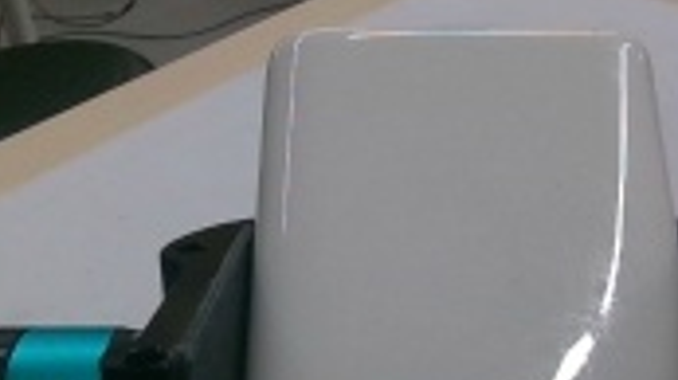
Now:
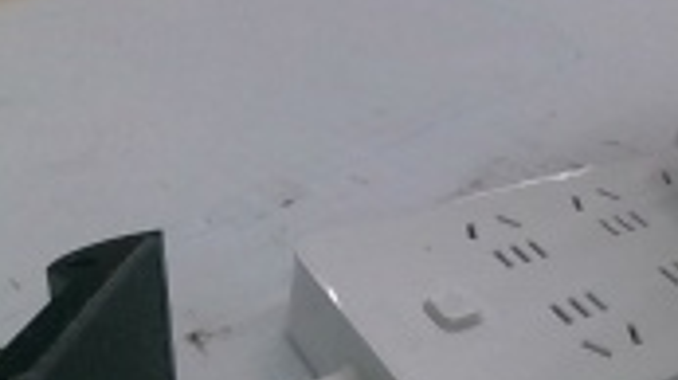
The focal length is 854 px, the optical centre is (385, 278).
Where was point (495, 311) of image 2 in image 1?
out of view
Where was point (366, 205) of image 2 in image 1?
hidden
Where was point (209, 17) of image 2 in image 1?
[205, 169]
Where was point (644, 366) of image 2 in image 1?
out of view
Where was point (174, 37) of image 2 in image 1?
[174, 200]
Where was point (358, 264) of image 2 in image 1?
out of view
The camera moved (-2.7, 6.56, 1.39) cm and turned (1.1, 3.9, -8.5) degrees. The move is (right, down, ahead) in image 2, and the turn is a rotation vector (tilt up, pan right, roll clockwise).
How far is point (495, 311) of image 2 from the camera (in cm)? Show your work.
Same point in image 1: out of view, so can't triangulate
Depth by eye ≈ 22.1 cm
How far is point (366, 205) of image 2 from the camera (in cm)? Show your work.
Same point in image 1: hidden, so can't triangulate
Depth by eye ≈ 30.5 cm
